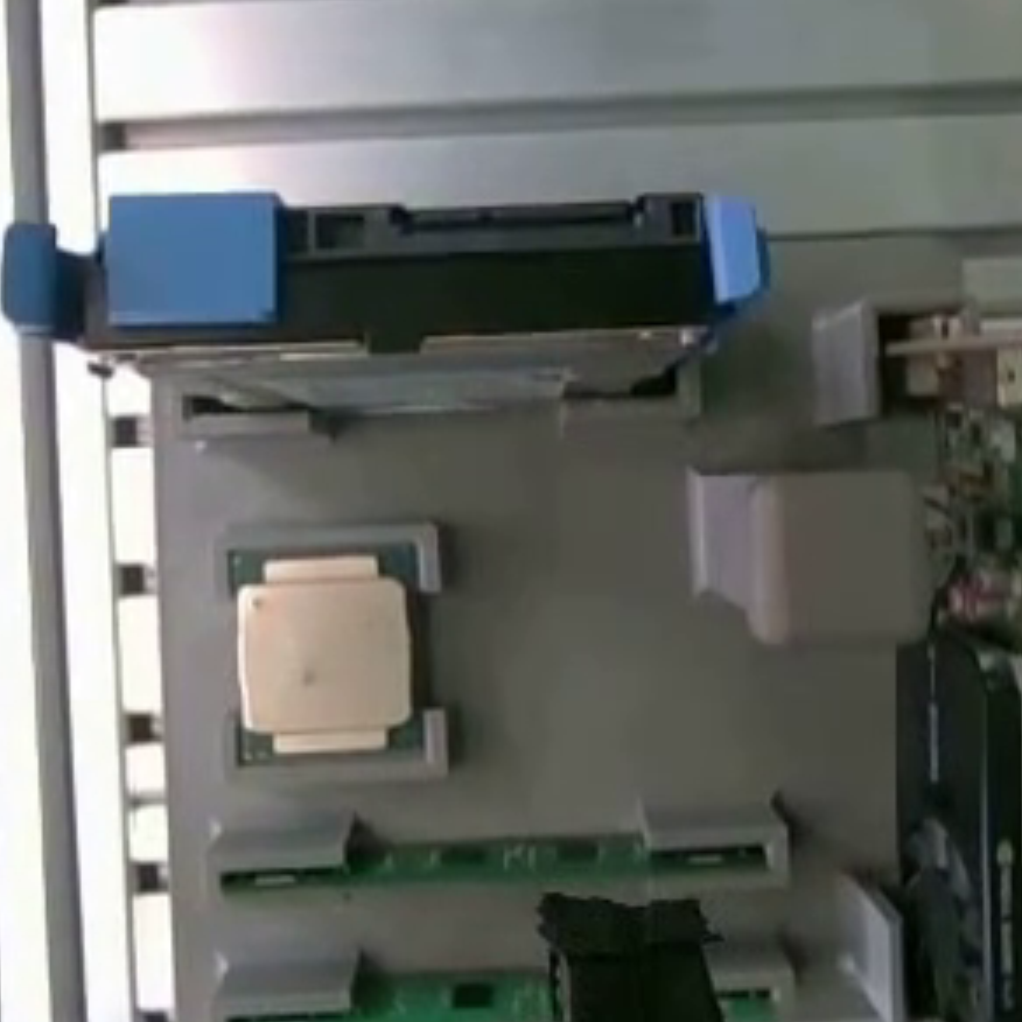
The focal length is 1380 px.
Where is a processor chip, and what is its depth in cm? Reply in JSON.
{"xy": [323, 649], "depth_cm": 34.9}
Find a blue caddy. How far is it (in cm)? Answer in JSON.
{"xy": [404, 267], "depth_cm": 21.8}
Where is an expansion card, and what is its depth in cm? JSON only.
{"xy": [981, 789], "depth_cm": 29.5}
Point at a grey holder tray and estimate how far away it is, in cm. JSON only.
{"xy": [561, 701], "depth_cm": 36.4}
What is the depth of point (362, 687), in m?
0.349
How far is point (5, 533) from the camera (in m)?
0.370
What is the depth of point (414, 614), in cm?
35.4
